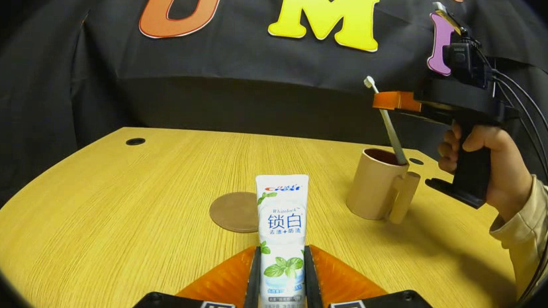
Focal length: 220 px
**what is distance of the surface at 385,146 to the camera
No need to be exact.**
67 cm

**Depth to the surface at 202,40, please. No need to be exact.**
50 cm

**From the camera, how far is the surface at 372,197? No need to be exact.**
25 cm

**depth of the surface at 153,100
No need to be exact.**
54 cm

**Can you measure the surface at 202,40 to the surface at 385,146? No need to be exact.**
71 cm

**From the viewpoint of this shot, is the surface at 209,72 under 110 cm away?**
Yep

